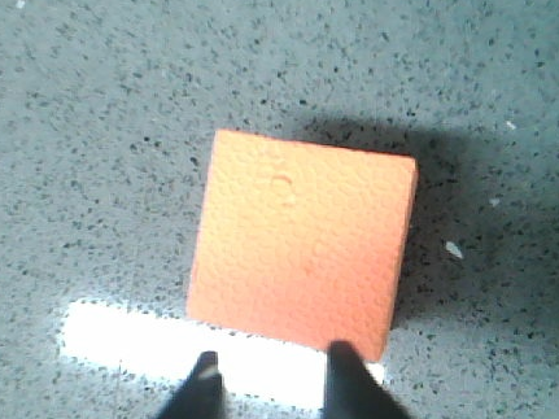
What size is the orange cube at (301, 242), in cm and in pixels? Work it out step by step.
Real span ≈ 6.0 cm
Edges: (200, 224), (401, 260)
Span in pixels = √((401 - 200)² + (260 - 224)²) = 204 px
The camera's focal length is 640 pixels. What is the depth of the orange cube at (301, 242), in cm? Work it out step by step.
Depth = focal length · real span / span in pixels = 640 · 6.0 / 204 = 18.8 cm
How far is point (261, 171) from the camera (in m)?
0.19
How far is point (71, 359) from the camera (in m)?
0.27
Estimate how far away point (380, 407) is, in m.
0.09
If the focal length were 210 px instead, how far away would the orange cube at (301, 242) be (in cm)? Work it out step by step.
Depth = focal length · real span / span in pixels = 210 · 6.0 / 204 = 6.2 cm
